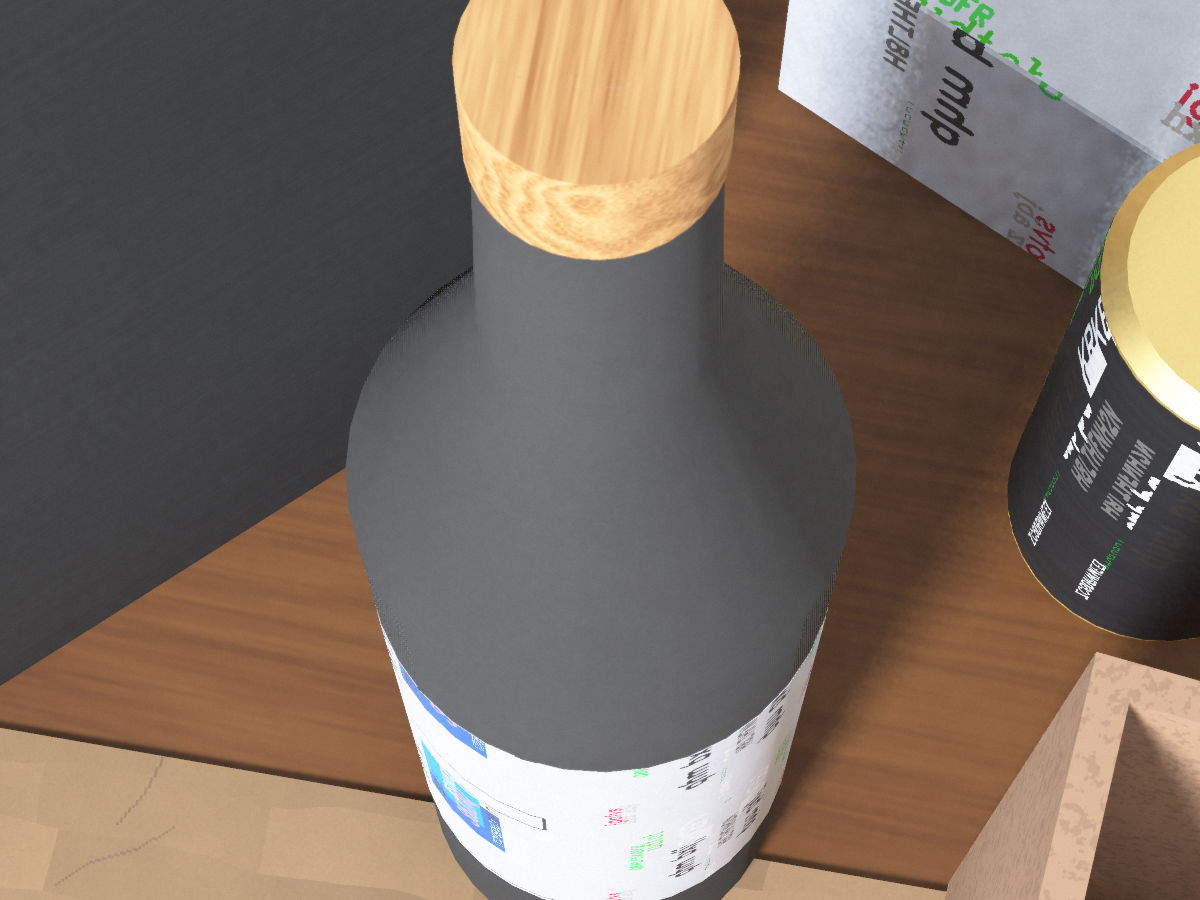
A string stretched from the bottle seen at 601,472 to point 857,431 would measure 26 cm.
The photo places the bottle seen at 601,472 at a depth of 31 cm.
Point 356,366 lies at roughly 51 cm from the camera.
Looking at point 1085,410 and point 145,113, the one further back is point 1085,410.
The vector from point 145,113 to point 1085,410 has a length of 19 cm.
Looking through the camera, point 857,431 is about 56 cm away.
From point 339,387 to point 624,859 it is 13 cm.
